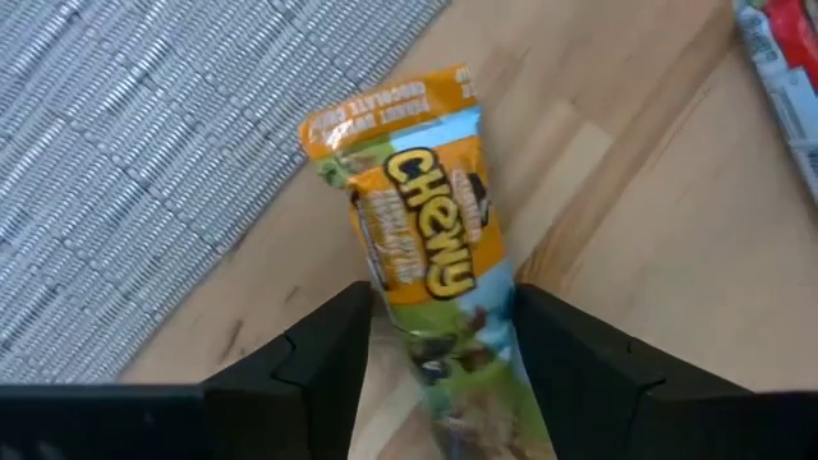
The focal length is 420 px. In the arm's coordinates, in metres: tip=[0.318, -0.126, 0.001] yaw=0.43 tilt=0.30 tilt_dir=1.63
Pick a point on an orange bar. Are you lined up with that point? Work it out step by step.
Orange bar: pixel (428, 249)
Spot straight below the gripper: (450, 305)
Offset right in the picture: about -0.009 m
Offset up in the picture: about 0.017 m
Picture right, in the arm's axes = (cos(yaw), sin(yaw)) = (cos(0.43), sin(0.43)) = (0.909, 0.417)
Picture up, in the arm's axes = (-sin(yaw), cos(yaw)) = (-0.417, 0.909)
Move = offset right * picture right + offset up * picture up = -0.009 * (0.909, 0.417) + 0.017 * (-0.417, 0.909) = (-0.015, 0.012) m
New position = tip + move = (0.318, -0.126) + (-0.015, 0.012) = (0.303, -0.114) m
Distance to move = sqrt((-0.015)^2 + 0.012^2) = 0.019 m
Lined up (within 0.02 m)? 0.019 < 0.02, so yes
